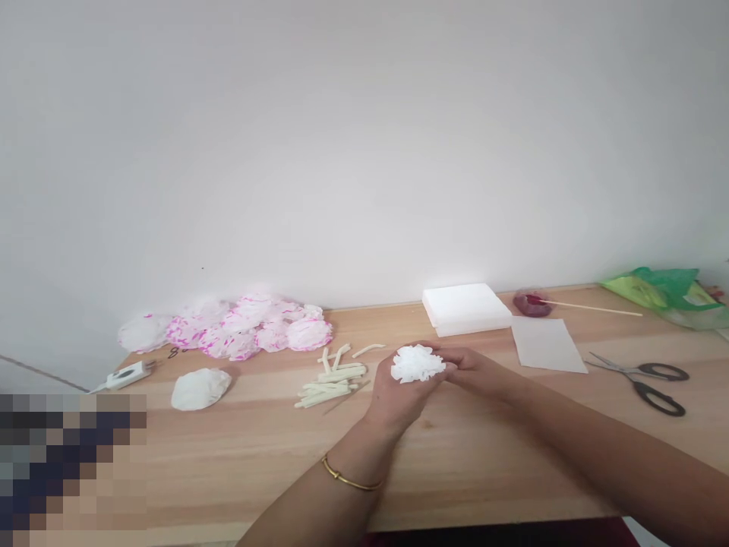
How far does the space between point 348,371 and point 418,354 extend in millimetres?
186

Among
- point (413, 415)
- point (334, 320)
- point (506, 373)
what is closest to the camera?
point (413, 415)

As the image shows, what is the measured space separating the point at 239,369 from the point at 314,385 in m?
0.17

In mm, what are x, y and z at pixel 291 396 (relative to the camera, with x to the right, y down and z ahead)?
(-117, 263, 393)

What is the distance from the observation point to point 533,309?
449 mm

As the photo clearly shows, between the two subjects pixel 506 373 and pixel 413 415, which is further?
pixel 506 373

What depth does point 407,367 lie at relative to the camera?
0.27 metres

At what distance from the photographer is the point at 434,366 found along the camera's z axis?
25.9 centimetres

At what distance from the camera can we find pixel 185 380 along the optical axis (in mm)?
406

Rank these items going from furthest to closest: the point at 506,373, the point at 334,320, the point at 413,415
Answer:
the point at 334,320
the point at 506,373
the point at 413,415

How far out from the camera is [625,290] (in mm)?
459

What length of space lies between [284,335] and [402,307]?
0.25 metres

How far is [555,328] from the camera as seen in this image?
429mm

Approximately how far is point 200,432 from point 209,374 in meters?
0.11

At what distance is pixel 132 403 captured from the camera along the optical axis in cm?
45.3

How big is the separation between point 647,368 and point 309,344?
540 mm

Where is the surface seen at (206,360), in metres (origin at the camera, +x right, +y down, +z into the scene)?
(-0.323, 0.236, 0.509)

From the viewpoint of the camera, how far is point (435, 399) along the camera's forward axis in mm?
359

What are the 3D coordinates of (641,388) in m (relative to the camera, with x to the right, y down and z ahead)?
(0.396, 0.218, 0.325)

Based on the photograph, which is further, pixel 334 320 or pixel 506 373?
pixel 334 320

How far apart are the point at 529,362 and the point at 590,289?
0.28m

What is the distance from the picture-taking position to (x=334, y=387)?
385 millimetres
